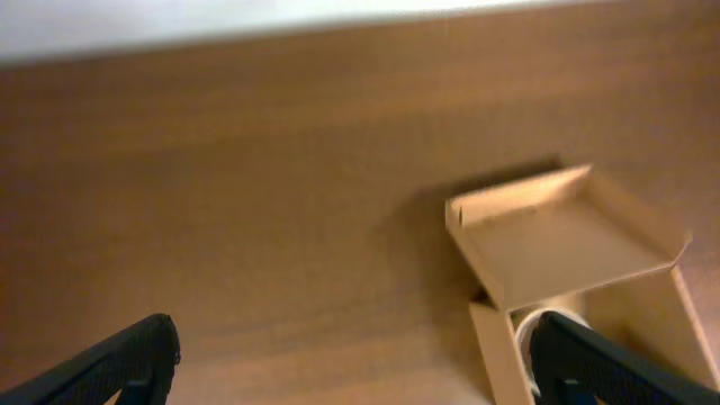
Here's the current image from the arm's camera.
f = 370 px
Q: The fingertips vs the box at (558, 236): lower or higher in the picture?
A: lower
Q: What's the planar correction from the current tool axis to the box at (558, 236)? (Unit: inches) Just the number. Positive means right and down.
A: 8.9, 5.8
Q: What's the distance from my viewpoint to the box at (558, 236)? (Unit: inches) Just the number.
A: 16.5
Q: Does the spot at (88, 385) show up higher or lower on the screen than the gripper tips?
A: lower
